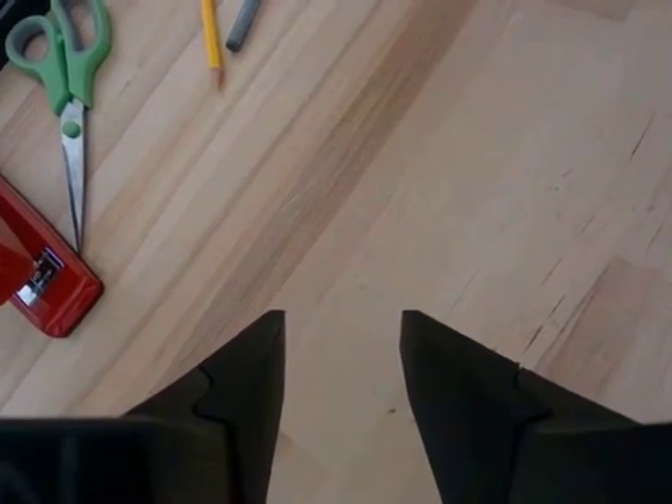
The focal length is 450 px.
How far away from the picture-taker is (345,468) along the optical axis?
0.615 ft

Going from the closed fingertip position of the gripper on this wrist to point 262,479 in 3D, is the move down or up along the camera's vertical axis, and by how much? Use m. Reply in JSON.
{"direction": "down", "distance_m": 0.022}

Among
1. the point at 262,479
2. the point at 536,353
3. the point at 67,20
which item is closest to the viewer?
the point at 262,479

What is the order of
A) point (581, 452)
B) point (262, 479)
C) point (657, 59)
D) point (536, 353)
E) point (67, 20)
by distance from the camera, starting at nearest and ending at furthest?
point (581, 452) < point (262, 479) < point (536, 353) < point (657, 59) < point (67, 20)

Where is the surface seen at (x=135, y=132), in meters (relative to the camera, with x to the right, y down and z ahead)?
(-0.121, -0.072, 0.264)

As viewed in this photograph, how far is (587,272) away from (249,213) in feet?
0.51

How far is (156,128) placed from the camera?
0.26 meters

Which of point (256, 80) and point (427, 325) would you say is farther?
point (256, 80)

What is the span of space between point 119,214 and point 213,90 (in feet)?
0.30

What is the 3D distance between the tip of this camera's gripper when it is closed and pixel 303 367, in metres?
0.10

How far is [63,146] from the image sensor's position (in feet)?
0.87

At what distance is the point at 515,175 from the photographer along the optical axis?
21.1cm

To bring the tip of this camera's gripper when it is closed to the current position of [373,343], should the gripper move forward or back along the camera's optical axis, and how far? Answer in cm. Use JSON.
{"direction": "forward", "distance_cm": 9.1}

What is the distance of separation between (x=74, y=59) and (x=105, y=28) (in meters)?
0.03

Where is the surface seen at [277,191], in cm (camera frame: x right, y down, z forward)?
(-3.0, -3.1, 23.3)

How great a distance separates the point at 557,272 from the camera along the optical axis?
7.69 inches

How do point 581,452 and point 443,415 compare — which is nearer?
point 581,452

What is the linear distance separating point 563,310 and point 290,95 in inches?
6.76

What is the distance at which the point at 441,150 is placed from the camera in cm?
22.2

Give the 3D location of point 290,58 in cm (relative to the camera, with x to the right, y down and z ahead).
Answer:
(-2.6, -11.0, 25.7)

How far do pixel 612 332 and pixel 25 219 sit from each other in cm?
29.3

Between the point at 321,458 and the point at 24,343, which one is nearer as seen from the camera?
the point at 321,458

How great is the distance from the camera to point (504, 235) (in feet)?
0.67

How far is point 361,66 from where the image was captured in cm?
24.6

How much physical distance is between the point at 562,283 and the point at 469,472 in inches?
5.59

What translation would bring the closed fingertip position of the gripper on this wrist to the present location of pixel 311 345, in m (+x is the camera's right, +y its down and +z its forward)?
(-0.015, 0.022, 0.096)

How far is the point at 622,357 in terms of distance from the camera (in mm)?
181
